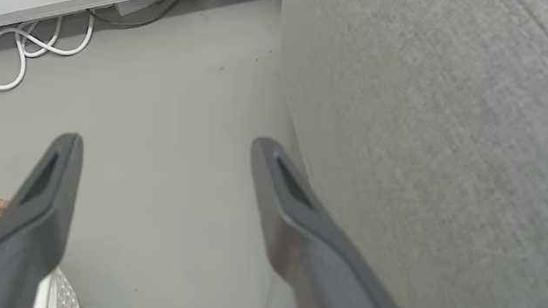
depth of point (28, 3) Somewhere near 23.2 in.
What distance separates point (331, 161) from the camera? 11.5 in or so.
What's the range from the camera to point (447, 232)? 6.7 in from the camera.
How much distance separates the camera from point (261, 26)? Around 26.8 in.
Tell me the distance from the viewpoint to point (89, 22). Maybe 26.8 in.
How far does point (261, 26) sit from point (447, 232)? I'd say 22.2 in.
